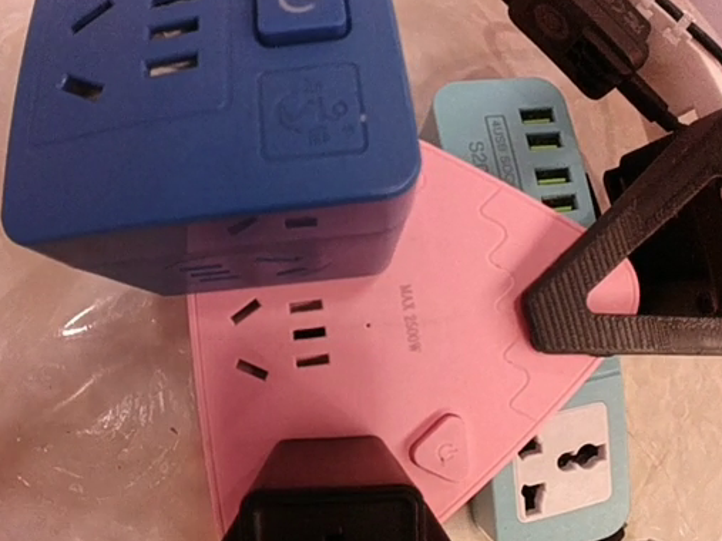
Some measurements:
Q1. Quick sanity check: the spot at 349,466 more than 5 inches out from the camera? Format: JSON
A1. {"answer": false}

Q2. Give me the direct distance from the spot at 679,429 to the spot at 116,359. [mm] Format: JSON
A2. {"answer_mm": 260}

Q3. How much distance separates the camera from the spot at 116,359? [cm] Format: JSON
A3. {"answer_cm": 14.2}

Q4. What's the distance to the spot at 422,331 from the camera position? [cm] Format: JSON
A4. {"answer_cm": 11.5}

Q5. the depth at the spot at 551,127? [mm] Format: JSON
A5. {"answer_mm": 157}

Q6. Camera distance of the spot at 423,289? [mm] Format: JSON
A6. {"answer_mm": 116}

